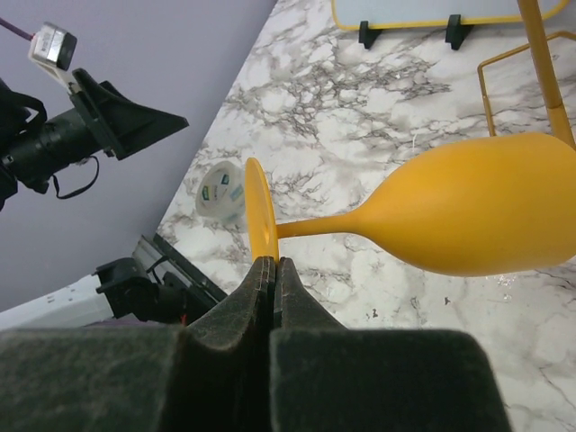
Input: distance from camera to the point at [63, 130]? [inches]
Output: Depth: 15.7in.
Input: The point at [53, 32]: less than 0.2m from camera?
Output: No
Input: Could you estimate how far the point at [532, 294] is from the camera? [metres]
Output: I'd say 0.301m.
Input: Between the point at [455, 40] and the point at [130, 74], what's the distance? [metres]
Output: ~0.628m
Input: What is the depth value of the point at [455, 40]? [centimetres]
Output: Roughly 43.6cm from the viewpoint.
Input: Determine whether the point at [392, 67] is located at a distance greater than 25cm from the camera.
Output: Yes
